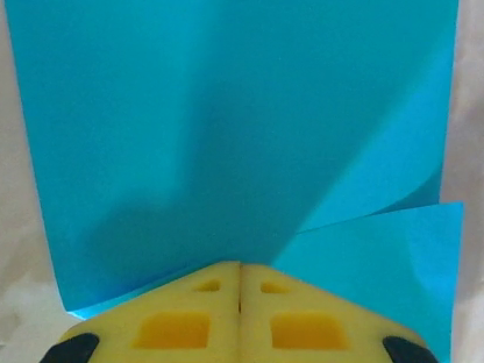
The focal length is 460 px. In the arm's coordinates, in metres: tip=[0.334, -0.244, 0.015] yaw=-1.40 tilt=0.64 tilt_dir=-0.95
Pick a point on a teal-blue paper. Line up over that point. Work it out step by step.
Teal-blue paper: at (233, 6)
Spot straight below the gripper: (235, 283)
Offset right in the image ≈ -0.001 m
Offset up in the image ≈ 0.056 m
Image right, in the arm's axes = (cos(yaw), sin(yaw)) = (cos(-1.40), sin(-1.40)) = (0.170, -0.985)
Image up, in the arm's axes = (-sin(yaw), cos(yaw)) = (0.985, 0.170)
Move = offset right × image right + offset up × image up = -0.001 × (0.170, -0.985) + 0.056 × (0.985, 0.170) = (0.055, 0.011) m
Target = tip + move = (0.334, -0.244) + (0.055, 0.011) = (0.389, -0.233) m
Length of the move = √(0.055² + 0.011²) = 0.056 m
Lined up before the move (within 0.02 m)? 0.056 ≥ 0.02, so no
